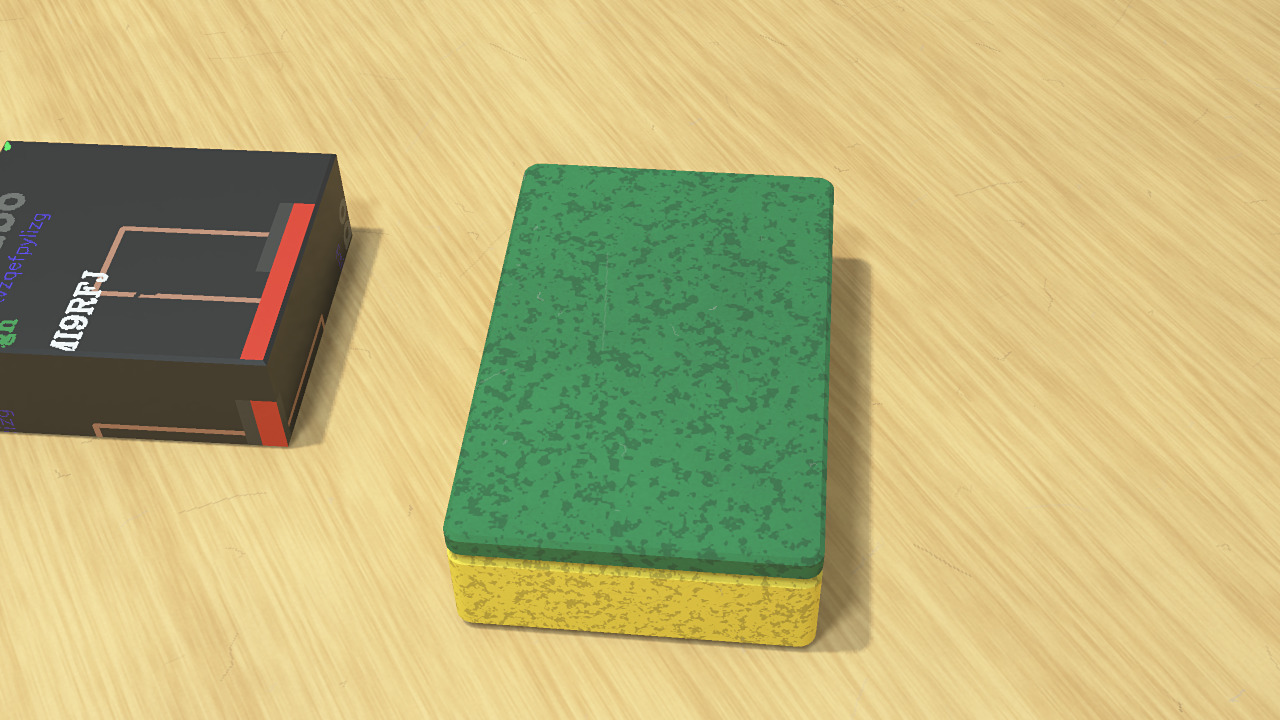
is the sponge at (x=652, y=409) further away than 70 centimetres from cam
1. Yes
2. No

2. No

Guess how far the box at (x=164, y=289) is from the lens.
1. 92 centimetres
2. 34 centimetres
3. 21 centimetres
4. 56 centimetres

2. 34 centimetres

For the spot at pixel (x=838, y=253) and the spot at pixel (x=810, y=334), how much farther from the camera is the first?
1. 6 centimetres
2. 13 centimetres
3. 3 centimetres

1. 6 centimetres

Which of the two, the spot at pixel (x=477, y=521) or the spot at pixel (x=1071, y=449), is further from the camera?
1. the spot at pixel (x=477, y=521)
2. the spot at pixel (x=1071, y=449)

2. the spot at pixel (x=1071, y=449)

Estimate, in the real 3D scene, the distance from the spot at pixel (x=477, y=521) to the sponge at (x=652, y=409).
1. 2 centimetres
2. 8 centimetres
3. 4 centimetres
4. 15 centimetres

3. 4 centimetres

Depth to the spot at pixel (x=575, y=328), please.
1. 62 centimetres
2. 33 centimetres
3. 18 centimetres

2. 33 centimetres

How much distance separates the camera from the spot at pixel (x=812, y=606)?
1. 14 centimetres
2. 30 centimetres

2. 30 centimetres

What is the distance between the camera and the spot at pixel (x=734, y=294)?
1. 64 centimetres
2. 34 centimetres

2. 34 centimetres

